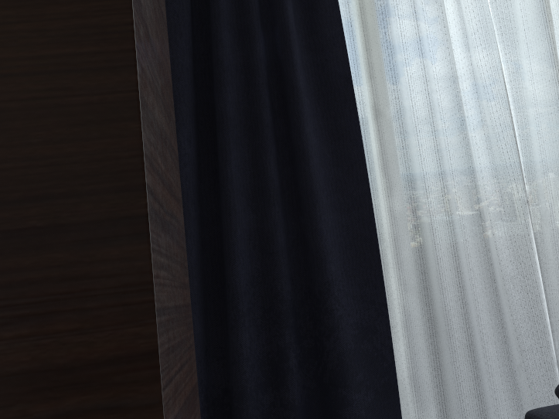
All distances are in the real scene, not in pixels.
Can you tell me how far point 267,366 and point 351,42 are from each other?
1211 millimetres

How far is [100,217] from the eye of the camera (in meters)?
0.74

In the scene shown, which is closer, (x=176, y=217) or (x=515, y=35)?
(x=176, y=217)

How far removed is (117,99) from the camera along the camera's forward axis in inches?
29.8

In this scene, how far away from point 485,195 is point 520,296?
1.27ft

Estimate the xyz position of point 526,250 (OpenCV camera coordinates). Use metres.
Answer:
(0.91, 0.15, 2.49)

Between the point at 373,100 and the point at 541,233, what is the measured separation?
802 millimetres

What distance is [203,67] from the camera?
2.51 meters

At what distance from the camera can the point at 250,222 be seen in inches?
94.3

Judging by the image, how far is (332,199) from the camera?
7.95 ft

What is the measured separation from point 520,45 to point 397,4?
0.51 metres

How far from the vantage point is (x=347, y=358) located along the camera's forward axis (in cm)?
233

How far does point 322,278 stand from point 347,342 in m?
0.23

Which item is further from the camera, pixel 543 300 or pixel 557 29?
pixel 557 29

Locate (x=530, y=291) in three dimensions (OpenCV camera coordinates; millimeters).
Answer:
(913, 301, 2472)

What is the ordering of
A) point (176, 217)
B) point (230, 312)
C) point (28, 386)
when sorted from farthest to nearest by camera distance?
point (230, 312) → point (176, 217) → point (28, 386)

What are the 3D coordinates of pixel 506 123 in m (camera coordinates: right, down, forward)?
(0.87, -0.33, 2.54)

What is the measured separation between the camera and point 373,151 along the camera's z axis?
2.52 meters

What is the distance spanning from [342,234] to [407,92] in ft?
2.06

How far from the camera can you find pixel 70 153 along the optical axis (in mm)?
748

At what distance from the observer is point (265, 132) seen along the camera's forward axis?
2.41m

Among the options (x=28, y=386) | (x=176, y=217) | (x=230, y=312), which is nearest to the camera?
(x=28, y=386)

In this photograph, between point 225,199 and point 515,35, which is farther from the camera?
point 515,35
